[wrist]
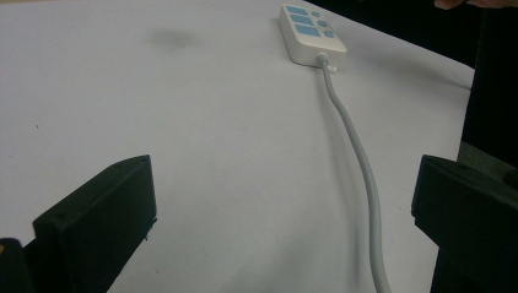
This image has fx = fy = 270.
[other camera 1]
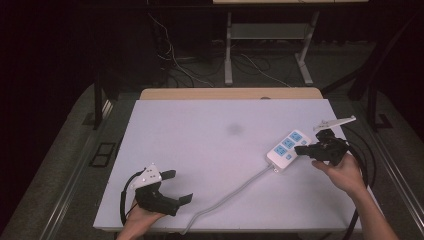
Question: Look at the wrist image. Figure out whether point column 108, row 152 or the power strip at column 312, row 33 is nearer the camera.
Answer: point column 108, row 152

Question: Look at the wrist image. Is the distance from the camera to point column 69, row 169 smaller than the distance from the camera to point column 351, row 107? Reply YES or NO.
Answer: YES

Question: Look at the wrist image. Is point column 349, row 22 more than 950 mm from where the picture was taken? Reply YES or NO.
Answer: NO

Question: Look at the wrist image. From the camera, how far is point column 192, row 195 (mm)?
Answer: 175

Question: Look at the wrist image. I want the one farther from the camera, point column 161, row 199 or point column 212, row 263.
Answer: point column 161, row 199

